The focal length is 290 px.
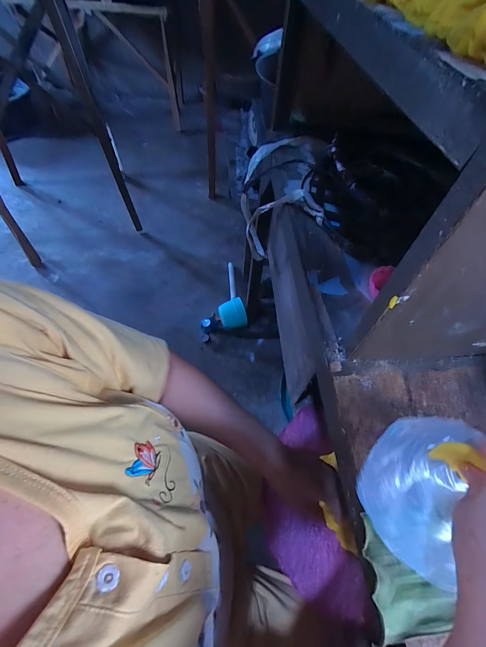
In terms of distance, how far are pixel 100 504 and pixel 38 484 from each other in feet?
0.141

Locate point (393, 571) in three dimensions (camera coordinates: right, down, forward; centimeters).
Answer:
(11.6, 19.1, 22.6)

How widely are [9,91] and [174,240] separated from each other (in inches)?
54.99

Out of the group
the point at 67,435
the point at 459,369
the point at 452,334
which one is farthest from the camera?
the point at 459,369

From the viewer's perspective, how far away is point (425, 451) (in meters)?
0.261

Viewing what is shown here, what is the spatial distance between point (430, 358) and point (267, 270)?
1178mm

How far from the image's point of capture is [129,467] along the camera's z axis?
227 mm

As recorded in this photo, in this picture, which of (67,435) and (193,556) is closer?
(67,435)

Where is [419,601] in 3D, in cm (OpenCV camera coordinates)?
(13.0, 20.5, 21.6)

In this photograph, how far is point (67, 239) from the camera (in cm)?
146.7

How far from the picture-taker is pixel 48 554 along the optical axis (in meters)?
0.170

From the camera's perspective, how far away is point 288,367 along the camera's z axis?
617 mm

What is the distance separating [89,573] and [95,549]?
0.011 m

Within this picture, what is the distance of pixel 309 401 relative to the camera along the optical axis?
1.970ft

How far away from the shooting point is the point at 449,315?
0.265 metres

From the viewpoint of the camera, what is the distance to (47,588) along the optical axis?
165mm

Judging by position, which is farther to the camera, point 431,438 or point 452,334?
point 452,334

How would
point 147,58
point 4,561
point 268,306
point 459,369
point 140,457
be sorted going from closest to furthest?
point 4,561
point 140,457
point 459,369
point 268,306
point 147,58

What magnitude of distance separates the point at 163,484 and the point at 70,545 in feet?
0.269

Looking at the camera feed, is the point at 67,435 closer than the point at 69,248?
Yes

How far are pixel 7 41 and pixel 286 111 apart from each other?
1.457 m

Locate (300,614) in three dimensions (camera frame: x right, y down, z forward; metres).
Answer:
(0.082, 0.416, 0.419)

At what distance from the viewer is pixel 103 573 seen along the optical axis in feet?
0.579
